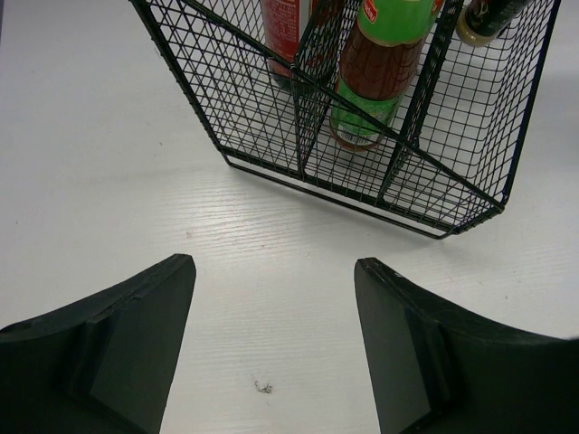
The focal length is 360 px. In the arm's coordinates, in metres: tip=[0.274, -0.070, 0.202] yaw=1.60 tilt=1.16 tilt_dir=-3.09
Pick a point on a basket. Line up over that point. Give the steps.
Basket: pixel (475, 144)
Going straight down, the gripper lands at: (287, 297)
Offset right in the picture ≈ 0.186 m
Offset up in the picture ≈ 0.149 m
Picture right, in the arm's axes = (cos(yaw), sin(yaw)) = (cos(1.60), sin(1.60)) = (-0.029, 1.000)
Picture up, in the arm's axes = (-sin(yaw), cos(yaw)) = (-1.000, -0.029)
Move = offset right * picture right + offset up * picture up = 0.186 * (-0.029, 1.000) + 0.149 * (-1.000, -0.029) = (-0.154, 0.182) m
Goal = tip + move = (0.274, -0.070) + (-0.154, 0.182) = (0.120, 0.112) m
Distance to move = sqrt((-0.154)^2 + 0.182^2) = 0.238 m
Lined up before moving (within 0.02 m)? 0.238 >= 0.02, so no
